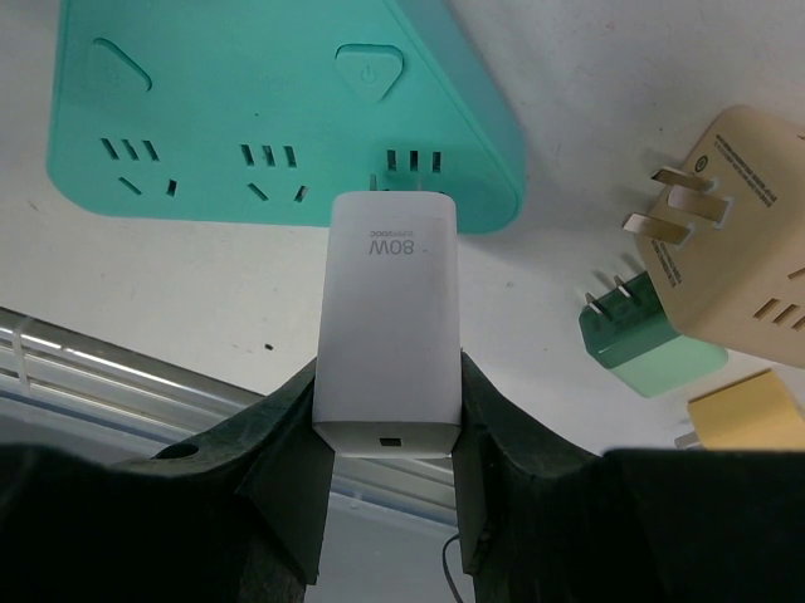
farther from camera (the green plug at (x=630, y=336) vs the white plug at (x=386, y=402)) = The green plug.
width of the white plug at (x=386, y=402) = 3 cm.
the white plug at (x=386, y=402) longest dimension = 6 cm.
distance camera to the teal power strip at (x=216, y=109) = 13 cm.
